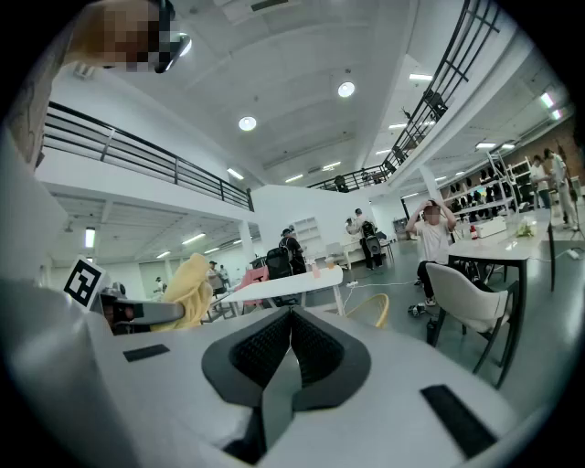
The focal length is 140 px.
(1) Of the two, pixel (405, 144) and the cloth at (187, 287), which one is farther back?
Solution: pixel (405, 144)
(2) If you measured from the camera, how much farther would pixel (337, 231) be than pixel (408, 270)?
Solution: approximately 1.95 m
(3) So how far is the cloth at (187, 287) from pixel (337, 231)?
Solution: approximately 4.32 m
